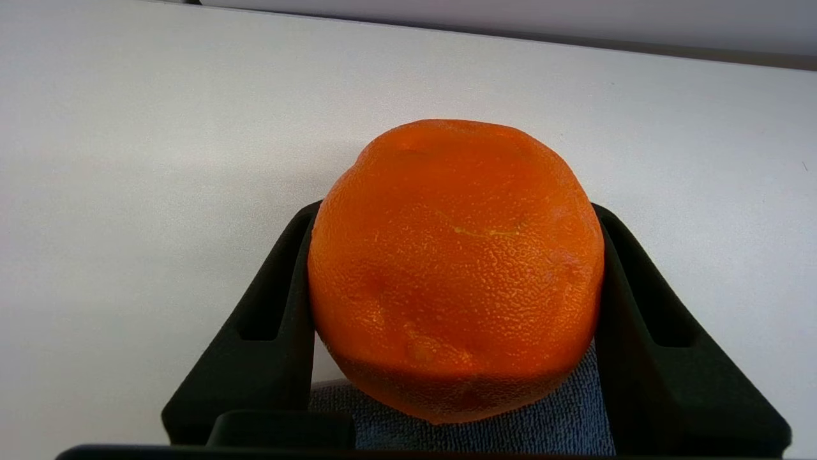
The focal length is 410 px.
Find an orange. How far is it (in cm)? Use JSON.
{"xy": [457, 246], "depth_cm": 7.8}
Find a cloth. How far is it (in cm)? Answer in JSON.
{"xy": [560, 425], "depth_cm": 13.8}
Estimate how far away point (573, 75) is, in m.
0.17
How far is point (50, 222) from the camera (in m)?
0.14
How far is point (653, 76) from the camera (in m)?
0.18
